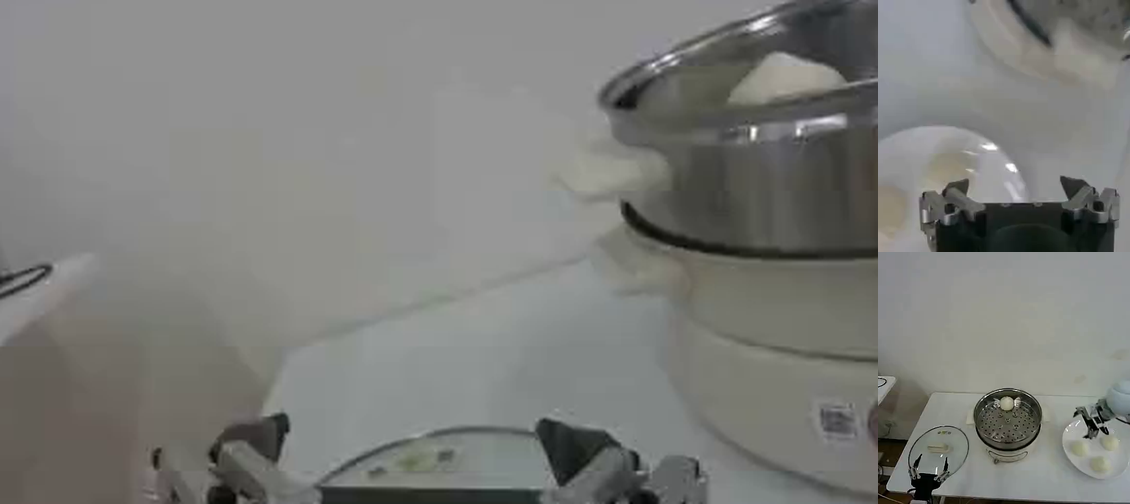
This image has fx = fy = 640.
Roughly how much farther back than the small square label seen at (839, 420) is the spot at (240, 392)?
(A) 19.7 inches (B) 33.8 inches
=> (A)
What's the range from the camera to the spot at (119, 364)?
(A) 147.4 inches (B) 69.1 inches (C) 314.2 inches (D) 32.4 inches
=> (D)
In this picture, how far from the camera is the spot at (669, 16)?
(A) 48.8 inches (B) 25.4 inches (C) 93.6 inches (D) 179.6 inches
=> (B)
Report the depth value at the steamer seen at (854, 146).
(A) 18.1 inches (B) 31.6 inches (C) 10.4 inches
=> (C)
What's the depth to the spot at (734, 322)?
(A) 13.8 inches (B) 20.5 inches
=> (A)
